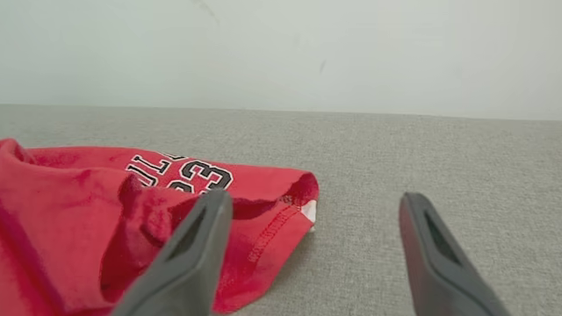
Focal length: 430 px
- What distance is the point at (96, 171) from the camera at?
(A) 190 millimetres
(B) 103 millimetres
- (A)
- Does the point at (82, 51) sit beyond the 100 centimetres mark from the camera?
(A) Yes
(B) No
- (B)
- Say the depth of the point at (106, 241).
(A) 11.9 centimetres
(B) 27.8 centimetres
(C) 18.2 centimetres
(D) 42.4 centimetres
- (C)
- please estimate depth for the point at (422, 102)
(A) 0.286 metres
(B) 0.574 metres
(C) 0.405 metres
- (B)
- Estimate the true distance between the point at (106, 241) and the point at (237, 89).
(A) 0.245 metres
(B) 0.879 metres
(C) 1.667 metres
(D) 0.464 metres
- (D)
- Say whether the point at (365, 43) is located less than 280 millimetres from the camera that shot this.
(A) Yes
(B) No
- (B)
